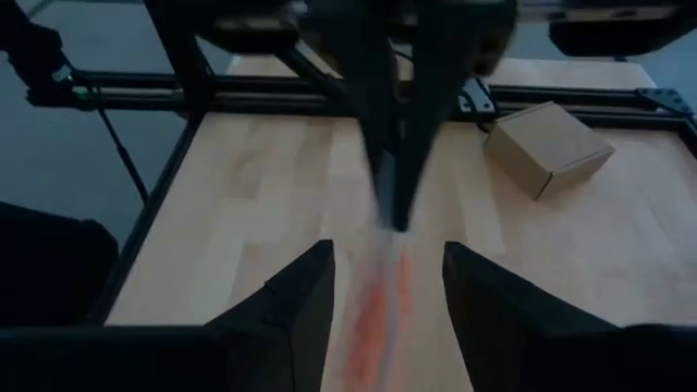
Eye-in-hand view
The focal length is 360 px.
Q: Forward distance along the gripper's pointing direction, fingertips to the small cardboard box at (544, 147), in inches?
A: about 13 in
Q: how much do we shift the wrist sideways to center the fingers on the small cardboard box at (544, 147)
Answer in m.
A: right by 0.23 m
